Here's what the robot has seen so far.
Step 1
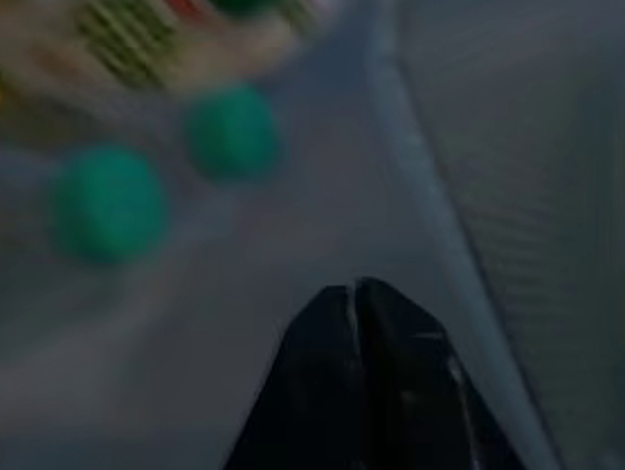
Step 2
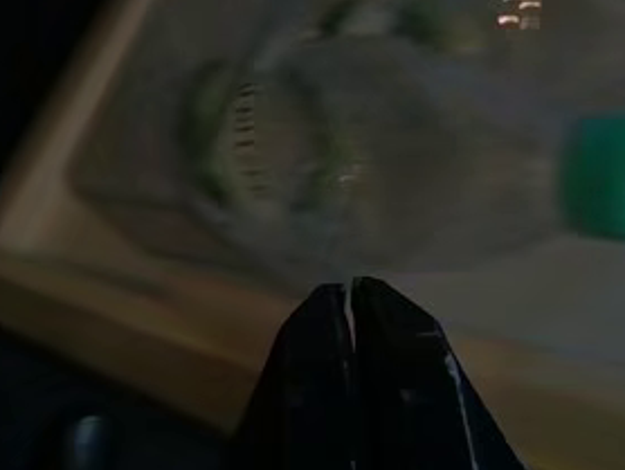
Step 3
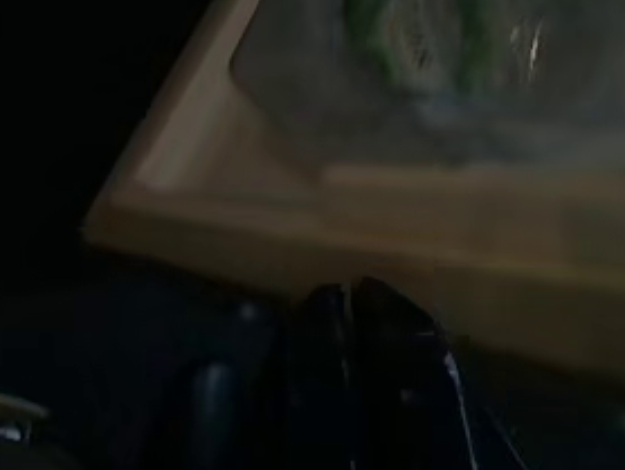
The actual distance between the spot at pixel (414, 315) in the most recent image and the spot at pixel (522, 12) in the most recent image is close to 21.2 centimetres.
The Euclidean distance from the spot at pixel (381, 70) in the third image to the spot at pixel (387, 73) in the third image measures 0.4 centimetres.
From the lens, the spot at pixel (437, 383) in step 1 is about 8.1 centimetres away.
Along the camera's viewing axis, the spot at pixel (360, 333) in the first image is 9.0 centimetres out.
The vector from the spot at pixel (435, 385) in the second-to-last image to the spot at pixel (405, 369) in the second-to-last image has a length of 0.3 centimetres.
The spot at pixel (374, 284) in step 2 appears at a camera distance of 10.2 centimetres.
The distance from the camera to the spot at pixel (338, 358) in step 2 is 8.7 centimetres.
